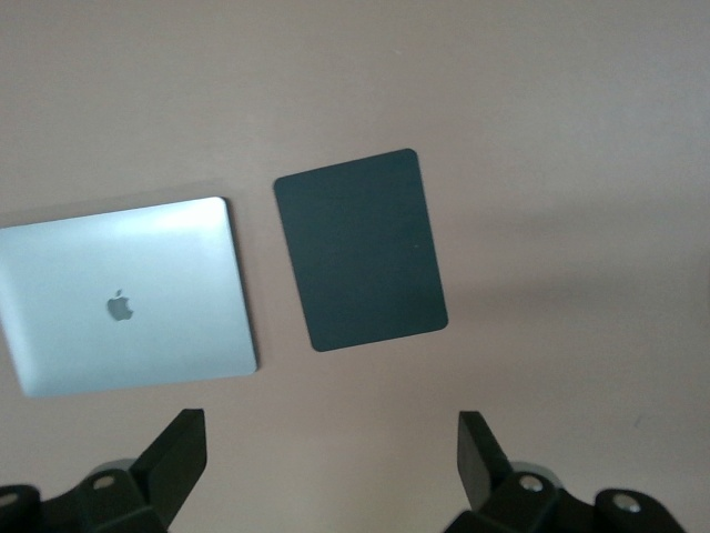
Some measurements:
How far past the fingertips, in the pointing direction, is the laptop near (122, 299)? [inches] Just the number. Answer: 13.6
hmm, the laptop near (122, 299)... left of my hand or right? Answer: left
